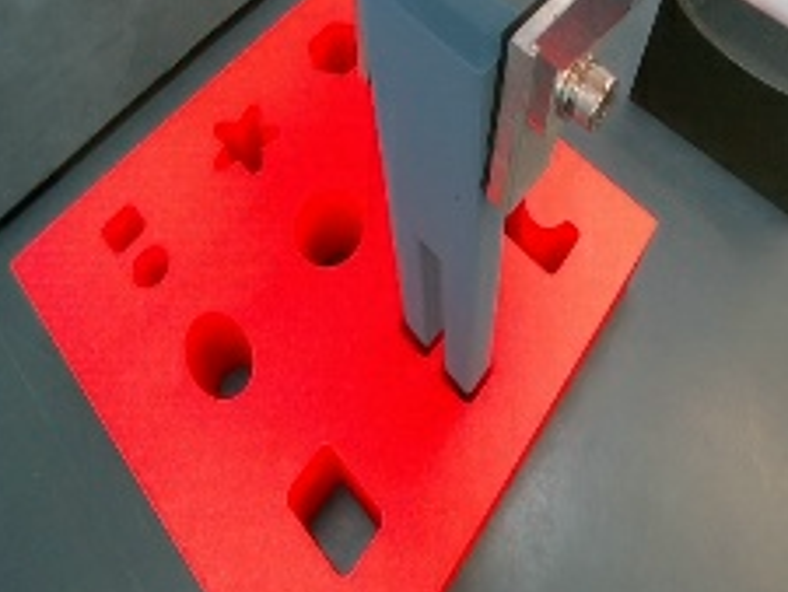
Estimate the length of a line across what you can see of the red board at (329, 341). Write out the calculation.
Actual size ≈ 23.0 cm
Opposite edges: (115, 170), (507, 483)
Size in pixels = √((507 − 115)² + (483 − 170)²) = 502 px
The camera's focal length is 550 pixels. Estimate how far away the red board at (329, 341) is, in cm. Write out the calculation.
Distance from the camera = focal length × actual size / size in pixels = 550 × 23.0 / 502 = 25.2 cm
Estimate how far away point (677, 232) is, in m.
0.33
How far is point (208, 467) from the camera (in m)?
0.23
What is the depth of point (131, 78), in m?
0.36
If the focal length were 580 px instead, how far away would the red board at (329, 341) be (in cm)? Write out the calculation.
Distance from the camera = focal length × actual size / size in pixels = 580 × 23.0 / 502 = 26.6 cm
